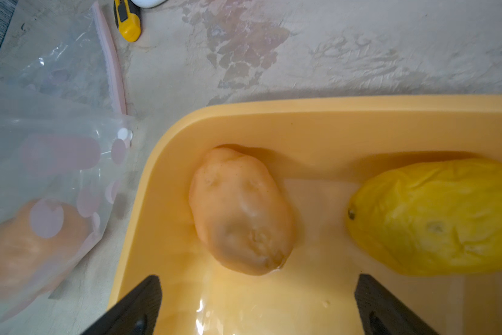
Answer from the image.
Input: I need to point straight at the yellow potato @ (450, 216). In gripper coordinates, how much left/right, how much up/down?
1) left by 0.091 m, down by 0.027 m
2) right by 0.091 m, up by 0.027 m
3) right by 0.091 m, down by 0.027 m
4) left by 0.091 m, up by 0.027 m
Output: 2
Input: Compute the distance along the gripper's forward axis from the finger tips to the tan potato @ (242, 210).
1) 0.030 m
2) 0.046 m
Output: 2
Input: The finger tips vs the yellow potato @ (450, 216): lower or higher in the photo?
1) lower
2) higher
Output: 1
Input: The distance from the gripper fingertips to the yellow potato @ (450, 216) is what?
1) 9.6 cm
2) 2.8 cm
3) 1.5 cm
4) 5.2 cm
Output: 1
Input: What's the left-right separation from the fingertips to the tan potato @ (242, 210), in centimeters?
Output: Left by 1.1 cm.
